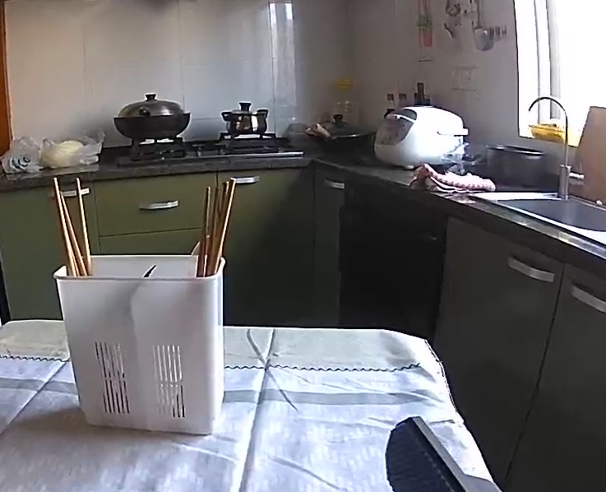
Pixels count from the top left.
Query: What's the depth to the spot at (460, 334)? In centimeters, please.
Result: Around 121.8 centimeters.
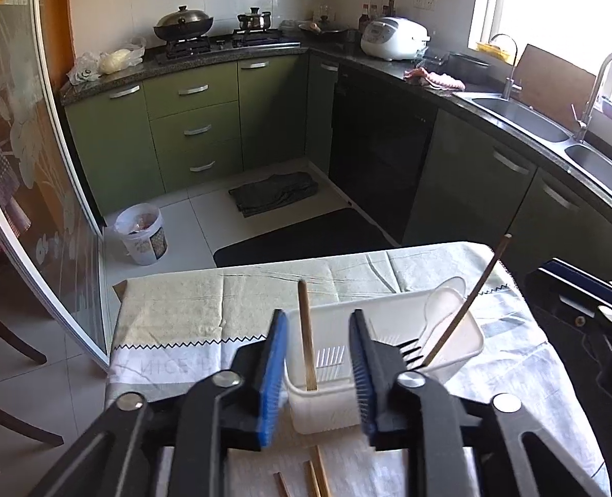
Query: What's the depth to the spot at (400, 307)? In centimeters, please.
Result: Around 23.0 centimeters.
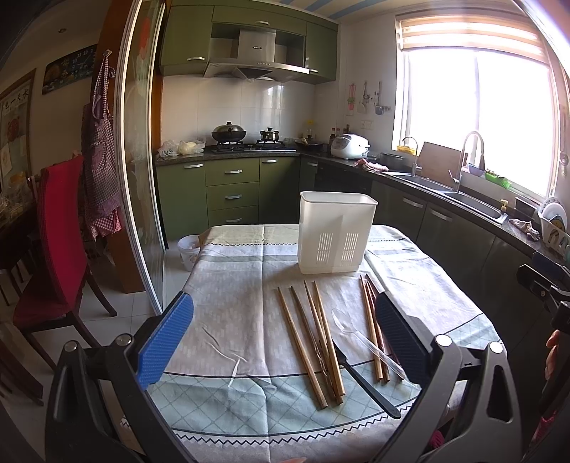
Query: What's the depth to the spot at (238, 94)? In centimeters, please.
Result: Around 191.2 centimeters.
